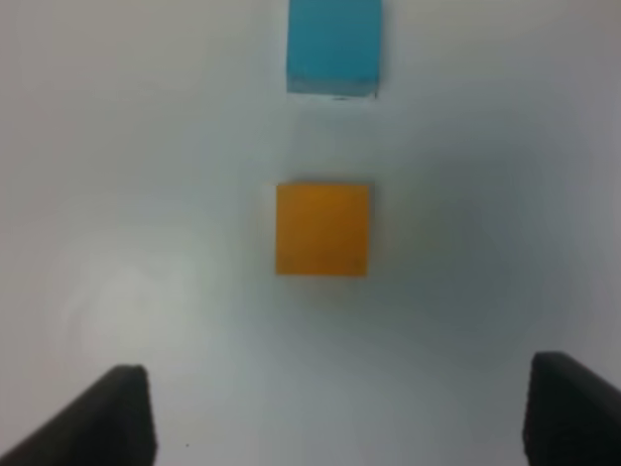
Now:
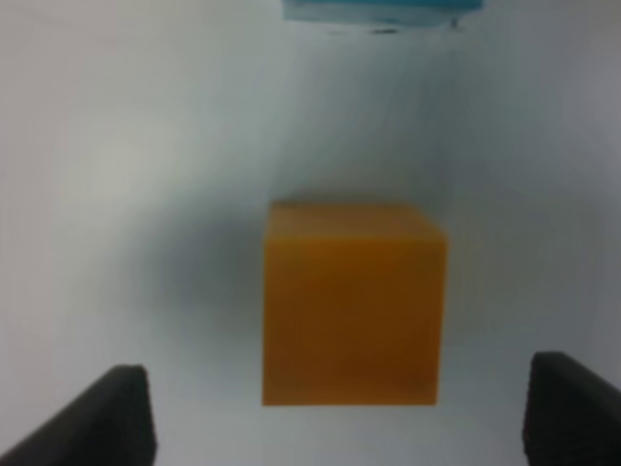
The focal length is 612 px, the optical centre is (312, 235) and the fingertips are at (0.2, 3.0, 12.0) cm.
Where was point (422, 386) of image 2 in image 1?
[358, 265]
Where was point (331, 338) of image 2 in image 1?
[310, 238]
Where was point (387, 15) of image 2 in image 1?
[340, 90]
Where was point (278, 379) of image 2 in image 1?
[284, 260]
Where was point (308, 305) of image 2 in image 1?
[299, 220]
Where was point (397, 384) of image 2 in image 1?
[345, 264]
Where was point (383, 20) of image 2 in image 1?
[338, 93]
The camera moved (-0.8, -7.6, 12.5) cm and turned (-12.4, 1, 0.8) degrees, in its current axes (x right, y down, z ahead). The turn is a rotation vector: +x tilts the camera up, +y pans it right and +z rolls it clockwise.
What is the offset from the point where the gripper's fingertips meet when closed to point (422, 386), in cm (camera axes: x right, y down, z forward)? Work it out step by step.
Same point in image 1: (358, 265)
Lens distortion: small
With the camera's turn undone = (358, 265) rotated by (12.4, -1, -0.8) degrees = (347, 131)
Shift in y = 131 - 386 = -255 px
Pixels from centre = 131 - 235 = -104 px
Depth = (focal length × move down - pixels from centre × move ahead) / shift = (612 × (-7.6) - (-104) × 12.5) / (-255) = (-4651.2 - (-1300)) / (-255) = -3351.2 / (-255) = 13.1 cm
Right of the camera = (x - centre x) × depth / focal length = (422 - 312) × 13.1 / 612 = 2.4 cm
Down from the camera = (y - centre y) × depth / focal length = (386 - 235) × 13.1 / 612 = 3.2 cm
From the fingertips = (right, down, depth) - fingertips = (2.4, 3.2, 13.1) - (0.2, 3.0, 12.0) = (2.2, 0.2, 1.1) cm
Between the fingers? maybe
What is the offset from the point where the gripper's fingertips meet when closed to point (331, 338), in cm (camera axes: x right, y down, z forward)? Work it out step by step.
Same point in image 1: (310, 238)
Lens distortion: small
With the camera's turn undone = (310, 238) rotated by (12.4, -1, -0.8) degrees = (298, 104)
Shift in y = 104 - 338 = -234 px
Pixels from centre = 104 - 235 = -131 px
Depth = (focal length × move down - pixels from centre × move ahead) / shift = (612 × (-7.6) - (-131) × 12.5) / (-234) = (-4651.2 - (-1637.5)) / (-234) = -3013.7 / (-234) = 12.9 cm
Right of the camera = (x - centre x) × depth / focal length = (331 - 312) × 12.9 / 612 = 0.4 cm
Down from the camera = (y - centre y) × depth / focal length = (338 - 235) × 12.9 / 612 = 2.2 cm
From the fingertips = (right, down, depth) - fingertips = (0.4, 2.2, 12.9) - (0.2, 3.0, 12.0) = (0.2, -0.8, 0.9) cm
Between the fingers? maybe
